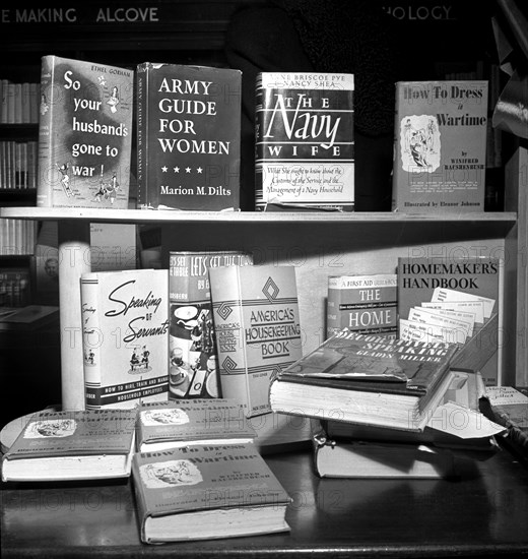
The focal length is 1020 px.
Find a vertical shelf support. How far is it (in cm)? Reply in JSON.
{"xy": [71, 309], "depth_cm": 141.4}
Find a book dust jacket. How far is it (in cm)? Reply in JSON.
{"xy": [254, 329], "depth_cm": 141.6}
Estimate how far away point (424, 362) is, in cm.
128.1
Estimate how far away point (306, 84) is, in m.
1.40
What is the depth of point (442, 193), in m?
1.43
